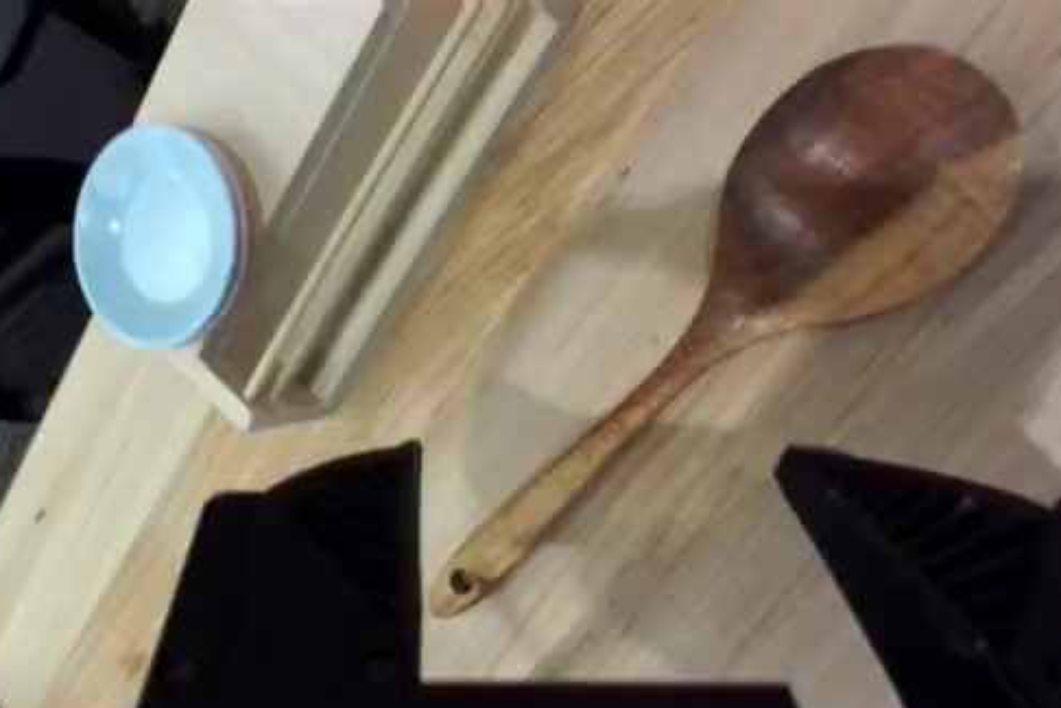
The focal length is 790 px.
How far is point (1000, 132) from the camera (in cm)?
20.7
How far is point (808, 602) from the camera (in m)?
0.252
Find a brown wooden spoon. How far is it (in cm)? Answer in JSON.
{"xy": [824, 199], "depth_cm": 23.0}
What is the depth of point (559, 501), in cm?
27.8
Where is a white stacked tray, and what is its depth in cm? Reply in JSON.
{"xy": [376, 184], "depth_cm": 26.4}
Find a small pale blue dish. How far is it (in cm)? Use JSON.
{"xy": [162, 234], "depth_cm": 28.4}
